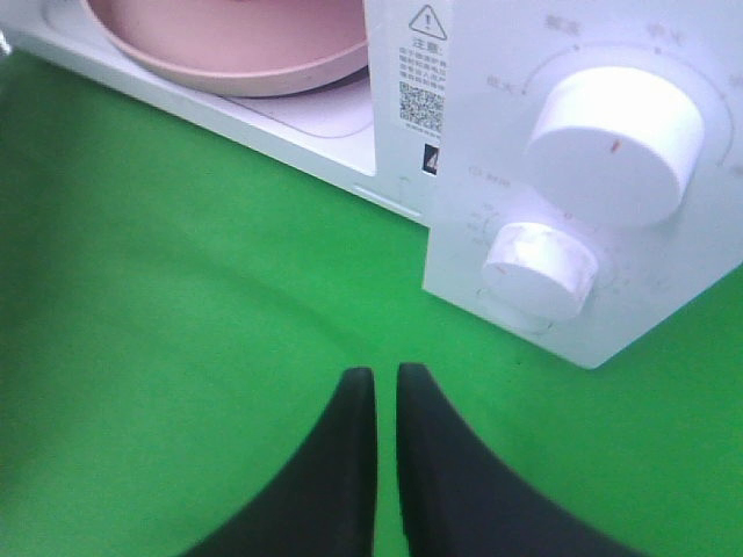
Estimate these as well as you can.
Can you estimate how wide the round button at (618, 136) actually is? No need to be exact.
3 cm
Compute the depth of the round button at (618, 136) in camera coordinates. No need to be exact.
12 cm
